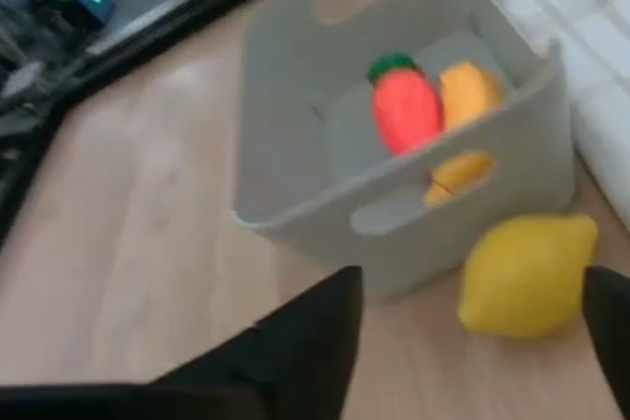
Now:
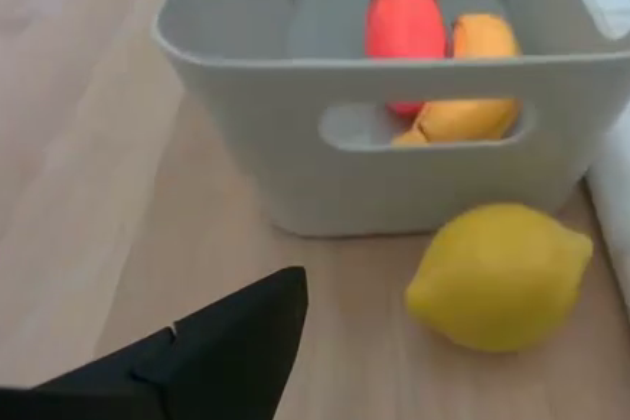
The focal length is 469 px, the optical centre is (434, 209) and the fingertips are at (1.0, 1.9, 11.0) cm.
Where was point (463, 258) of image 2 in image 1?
[489, 277]
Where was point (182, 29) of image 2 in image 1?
[254, 198]
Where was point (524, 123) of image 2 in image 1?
[493, 165]
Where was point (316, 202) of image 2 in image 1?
[382, 272]
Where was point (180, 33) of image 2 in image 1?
[254, 203]
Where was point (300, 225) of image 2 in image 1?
[382, 291]
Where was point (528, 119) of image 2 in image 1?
[492, 158]
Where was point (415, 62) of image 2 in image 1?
[406, 154]
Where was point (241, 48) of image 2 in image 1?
[297, 184]
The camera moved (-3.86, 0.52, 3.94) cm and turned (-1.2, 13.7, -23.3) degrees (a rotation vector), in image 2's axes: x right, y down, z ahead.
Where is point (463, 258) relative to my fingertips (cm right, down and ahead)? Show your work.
In image 1: (489, 277)
Lens distortion: small
Corrected for the turn = (489, 277) rotated by (1.2, -13.7, 23.3) degrees = (350, 261)
Disparity in x = 350 - 463 = -113 px
Pixels from centre = 350 - 434 = -84 px
Depth = (focal length * move right - pixels from centre * move ahead) / disparity = (469 * (-3.86) - (-84) * 3.94) / (-113) = (-1810.34 - (-330.96)) / (-113) = -1479.38 / (-113) = 13.1 cm
Right of the camera = (x - centre x) * depth / focal length = (463 - 434) * 13.1 / 469 = 0.8 cm
Down from the camera = (y - centre y) * depth / focal length = (258 - 209) * 13.1 / 469 = 1.4 cm
Offset = (right, down, depth) - fingertips = (0.8, 1.4, 13.1) - (1.0, 1.9, 11.0) = (-0.2, -0.5, 2.1) cm
Between the fingers? no
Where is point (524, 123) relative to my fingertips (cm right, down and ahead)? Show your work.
In image 1: (493, 165)
Lens distortion: small
Corrected for the turn = (493, 165) rotated by (1.2, -13.7, 23.3) degrees = (398, 160)
Disparity in x = 398 - 524 = -126 px
Pixels from centre = 398 - 434 = -36 px
Depth = (focal length * move right - pixels from centre * move ahead) / disparity = (469 * (-3.86) - (-36) * 3.94) / (-126) = (-1810.34 - (-141.84)) / (-126) = -1668.5 / (-126) = 13.2 cm
Right of the camera = (x - centre x) * depth / focal length = (524 - 434) * 13.2 / 469 = 2.5 cm
Down from the camera = (y - centre y) * depth / focal length = (123 - 209) * 13.2 / 469 = -2.4 cm
Offset = (right, down, depth) - fingertips = (2.5, -2.4, 13.2) - (1.0, 1.9, 11.0) = (1.5, -4.3, 2.2) cm
Between the fingers? no
